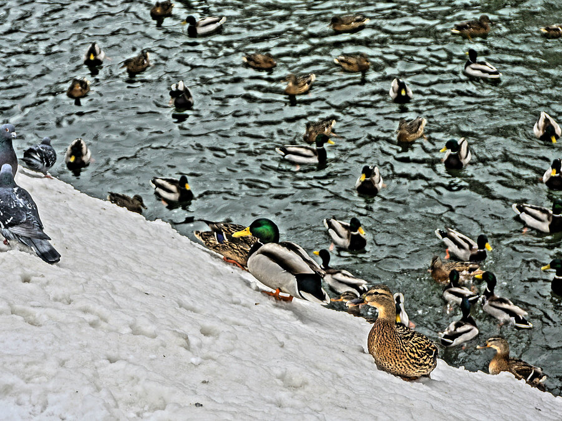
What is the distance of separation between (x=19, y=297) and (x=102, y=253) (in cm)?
197

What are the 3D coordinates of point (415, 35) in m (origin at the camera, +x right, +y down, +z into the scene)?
(3.59, -4.69, 18.42)

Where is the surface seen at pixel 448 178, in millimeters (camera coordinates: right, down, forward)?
(3371, -646, 13861)

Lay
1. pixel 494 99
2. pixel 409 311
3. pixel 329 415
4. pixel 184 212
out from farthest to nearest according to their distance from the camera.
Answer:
pixel 494 99 → pixel 184 212 → pixel 409 311 → pixel 329 415

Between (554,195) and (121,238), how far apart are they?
28.2ft

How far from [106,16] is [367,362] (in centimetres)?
1571

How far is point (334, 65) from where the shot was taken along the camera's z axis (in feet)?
57.3

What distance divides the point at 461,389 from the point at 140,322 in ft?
12.6

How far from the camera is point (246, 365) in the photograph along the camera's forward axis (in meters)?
5.99

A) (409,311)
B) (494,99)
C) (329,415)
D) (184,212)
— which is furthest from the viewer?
(494,99)

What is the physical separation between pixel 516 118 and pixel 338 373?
10.4 meters

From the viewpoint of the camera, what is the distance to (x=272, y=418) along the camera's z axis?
17.1 ft

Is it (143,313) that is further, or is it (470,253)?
(470,253)

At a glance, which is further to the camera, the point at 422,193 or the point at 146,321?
the point at 422,193

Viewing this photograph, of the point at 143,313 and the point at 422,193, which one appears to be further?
the point at 422,193

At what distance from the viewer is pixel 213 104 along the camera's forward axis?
52.9ft

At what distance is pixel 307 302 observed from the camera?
930 cm

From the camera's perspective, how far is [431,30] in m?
18.6

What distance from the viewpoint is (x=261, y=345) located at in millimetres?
6619

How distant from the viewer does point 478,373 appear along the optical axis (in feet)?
29.7

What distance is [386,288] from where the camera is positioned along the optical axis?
28.1 ft

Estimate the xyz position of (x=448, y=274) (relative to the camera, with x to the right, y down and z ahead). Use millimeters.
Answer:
(2798, 1072, 11548)

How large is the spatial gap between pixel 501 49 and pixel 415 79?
2.75 meters
